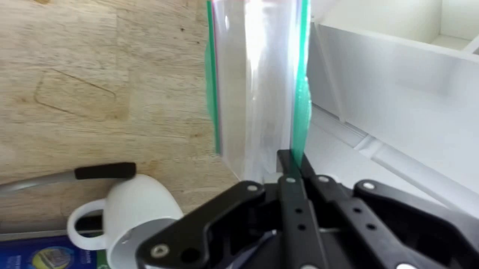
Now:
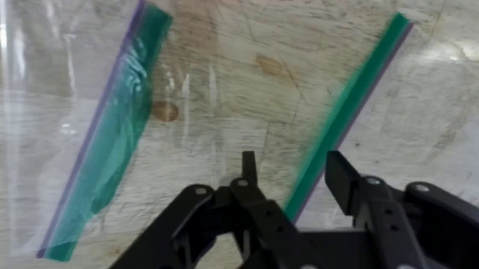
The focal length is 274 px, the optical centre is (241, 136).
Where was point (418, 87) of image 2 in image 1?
out of view
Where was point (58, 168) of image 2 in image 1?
out of view
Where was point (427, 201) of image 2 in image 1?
on the gripper
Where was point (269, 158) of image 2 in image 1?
[126, 35]
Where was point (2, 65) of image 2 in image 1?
out of view
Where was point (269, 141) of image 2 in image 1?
[123, 23]
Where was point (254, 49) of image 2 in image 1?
out of view
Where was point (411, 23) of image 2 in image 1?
out of view
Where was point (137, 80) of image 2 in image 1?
out of view
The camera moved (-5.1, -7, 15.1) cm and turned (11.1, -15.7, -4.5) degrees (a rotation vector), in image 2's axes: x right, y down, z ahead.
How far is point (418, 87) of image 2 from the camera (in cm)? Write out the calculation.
Match in image 1: out of view, so can't triangulate
Depth ≈ 19.5 cm
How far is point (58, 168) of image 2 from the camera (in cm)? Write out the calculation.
Match in image 1: out of view, so can't triangulate
Depth ≈ 15.9 cm
